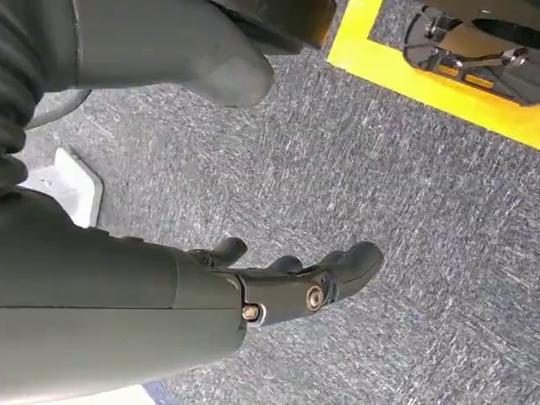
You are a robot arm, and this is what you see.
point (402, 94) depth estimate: 613 millimeters
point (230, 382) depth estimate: 1051 millimeters
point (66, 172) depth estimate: 1401 millimeters
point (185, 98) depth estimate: 983 millimeters
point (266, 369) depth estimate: 942 millimeters
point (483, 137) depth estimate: 542 millimeters
